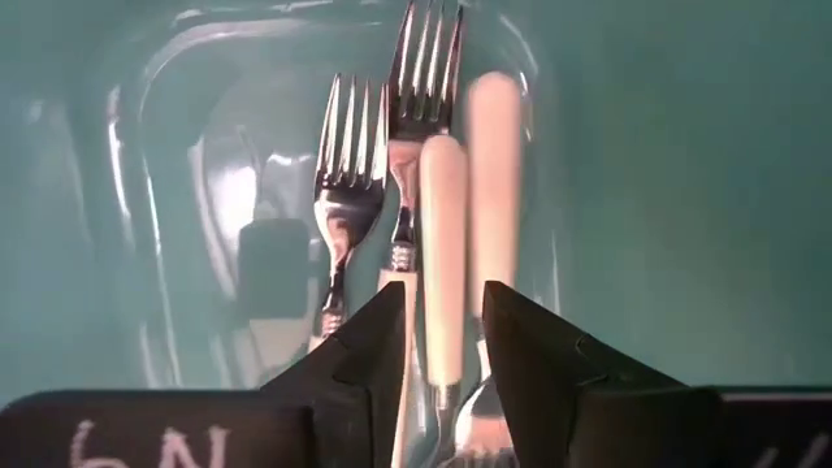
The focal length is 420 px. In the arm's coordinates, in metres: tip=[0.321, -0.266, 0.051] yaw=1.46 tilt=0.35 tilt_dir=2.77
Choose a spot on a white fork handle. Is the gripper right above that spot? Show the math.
White fork handle: pixel (442, 222)
Spot straight below the gripper: (437, 285)
Offset right in the picture ≈ 0.002 m
Offset up in the picture ≈ 0.020 m
Picture right, in the arm's axes = (cos(yaw), sin(yaw)) = (cos(1.46), sin(1.46)) = (0.111, 0.994)
Picture up, in the arm's axes = (-sin(yaw), cos(yaw)) = (-0.994, 0.111)
Move = offset right × picture right + offset up × picture up = 0.002 × (0.111, 0.994) + 0.020 × (-0.994, 0.111) = (-0.020, 0.004) m
New position = tip + move = (0.321, -0.266) + (-0.020, 0.004) = (0.301, -0.262) m
Length of the move = √((-0.020)² + 0.004²) = 0.02040 m
Lined up (within 0.02 m)? 0.02040 ≥ 0.02, so no
